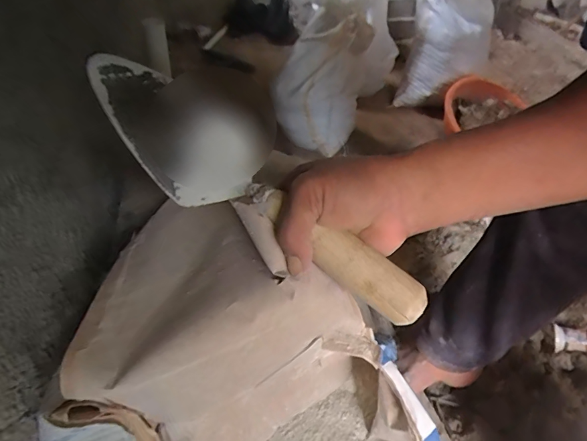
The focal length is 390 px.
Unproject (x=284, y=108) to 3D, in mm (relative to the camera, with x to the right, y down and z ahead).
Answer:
(-24, -310, 1091)

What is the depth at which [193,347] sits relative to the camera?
262mm

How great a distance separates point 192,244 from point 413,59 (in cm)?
127.8

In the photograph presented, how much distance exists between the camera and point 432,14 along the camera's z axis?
1258 mm

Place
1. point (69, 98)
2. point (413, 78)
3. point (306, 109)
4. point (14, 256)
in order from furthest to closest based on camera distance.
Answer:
1. point (413, 78)
2. point (306, 109)
3. point (69, 98)
4. point (14, 256)

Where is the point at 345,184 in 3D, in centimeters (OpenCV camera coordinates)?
(3.3, -2.3, 25.2)

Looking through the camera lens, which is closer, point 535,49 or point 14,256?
point 14,256

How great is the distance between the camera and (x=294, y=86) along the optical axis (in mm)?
1068

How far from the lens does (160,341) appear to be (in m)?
0.277

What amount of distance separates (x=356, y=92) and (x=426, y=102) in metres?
0.374

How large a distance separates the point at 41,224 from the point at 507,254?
52.5cm

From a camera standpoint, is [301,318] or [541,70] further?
[541,70]

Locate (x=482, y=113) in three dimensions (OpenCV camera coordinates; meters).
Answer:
(0.600, -0.339, 1.256)

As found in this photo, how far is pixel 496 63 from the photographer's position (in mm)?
1786

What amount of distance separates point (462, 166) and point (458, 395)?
0.572 m

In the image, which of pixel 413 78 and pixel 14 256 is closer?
pixel 14 256

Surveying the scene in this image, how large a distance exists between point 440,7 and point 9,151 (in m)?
1.291

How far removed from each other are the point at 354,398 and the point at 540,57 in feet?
6.178

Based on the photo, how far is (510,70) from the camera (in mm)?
1718

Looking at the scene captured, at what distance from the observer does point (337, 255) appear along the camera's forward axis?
0.885ft

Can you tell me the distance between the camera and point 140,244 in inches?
15.98

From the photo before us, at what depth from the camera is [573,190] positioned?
11.12 inches

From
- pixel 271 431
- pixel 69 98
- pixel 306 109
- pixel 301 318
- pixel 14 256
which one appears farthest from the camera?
pixel 306 109
